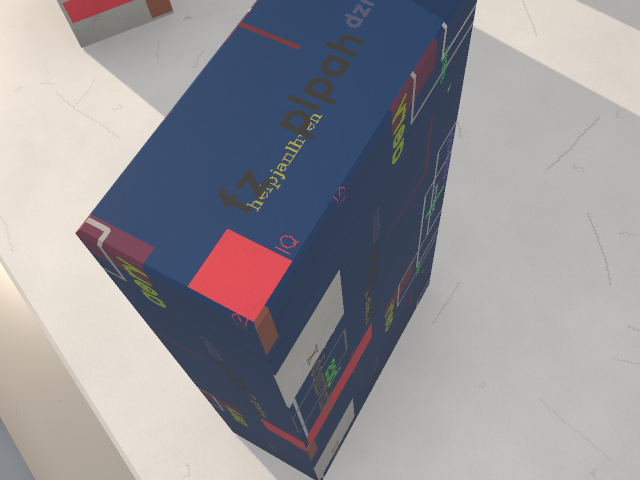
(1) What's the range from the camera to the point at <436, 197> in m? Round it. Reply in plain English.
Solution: The point at <436, 197> sits about 0.22 m away.
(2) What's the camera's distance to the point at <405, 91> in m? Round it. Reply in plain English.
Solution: 0.14 m.
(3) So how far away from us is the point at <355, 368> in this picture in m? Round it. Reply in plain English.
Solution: Somewhere near 0.23 m.
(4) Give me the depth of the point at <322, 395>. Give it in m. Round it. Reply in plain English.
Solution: I'd estimate 0.20 m.
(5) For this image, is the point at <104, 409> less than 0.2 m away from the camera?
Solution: no
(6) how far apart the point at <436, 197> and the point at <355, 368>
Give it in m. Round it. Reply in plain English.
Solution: Close to 0.06 m.
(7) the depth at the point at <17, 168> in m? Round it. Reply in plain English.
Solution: It's 0.34 m away.
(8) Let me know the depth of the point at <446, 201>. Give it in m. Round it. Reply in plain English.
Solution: Looks like 0.32 m.
